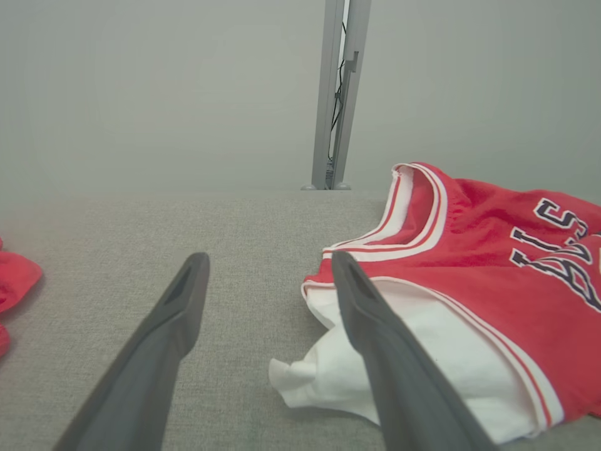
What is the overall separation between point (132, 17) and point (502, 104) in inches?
26.99

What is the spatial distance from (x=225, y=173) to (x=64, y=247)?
1.344 feet

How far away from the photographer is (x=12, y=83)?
50.7cm

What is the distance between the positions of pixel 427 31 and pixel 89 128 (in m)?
0.65

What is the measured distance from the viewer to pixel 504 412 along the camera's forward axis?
0.15 meters

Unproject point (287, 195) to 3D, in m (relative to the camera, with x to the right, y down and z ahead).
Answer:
(-0.016, -0.036, 0.378)

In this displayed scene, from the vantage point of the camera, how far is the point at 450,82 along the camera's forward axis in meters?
0.58

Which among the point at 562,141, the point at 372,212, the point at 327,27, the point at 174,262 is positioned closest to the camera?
the point at 174,262

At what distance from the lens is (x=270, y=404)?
0.16 m

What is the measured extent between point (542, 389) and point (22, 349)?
0.28m

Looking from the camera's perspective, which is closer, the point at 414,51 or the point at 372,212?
the point at 372,212

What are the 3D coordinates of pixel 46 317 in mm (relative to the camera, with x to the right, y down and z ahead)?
(-174, 64, 196)

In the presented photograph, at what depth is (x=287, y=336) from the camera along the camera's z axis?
0.639ft

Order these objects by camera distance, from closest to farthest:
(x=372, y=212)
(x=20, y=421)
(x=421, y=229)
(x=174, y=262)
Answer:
(x=20, y=421)
(x=174, y=262)
(x=421, y=229)
(x=372, y=212)

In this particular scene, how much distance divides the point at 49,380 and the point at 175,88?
20.45 inches

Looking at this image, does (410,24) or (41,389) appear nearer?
(41,389)

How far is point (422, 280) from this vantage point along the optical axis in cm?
18.9

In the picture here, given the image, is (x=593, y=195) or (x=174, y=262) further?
(x=593, y=195)

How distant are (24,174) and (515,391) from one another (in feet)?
2.82

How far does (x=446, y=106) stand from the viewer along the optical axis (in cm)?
60.2

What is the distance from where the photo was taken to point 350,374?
0.14 m

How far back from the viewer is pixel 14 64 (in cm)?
49.0

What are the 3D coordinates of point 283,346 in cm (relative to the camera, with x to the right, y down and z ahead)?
(-1.0, 7.4, 18.9)
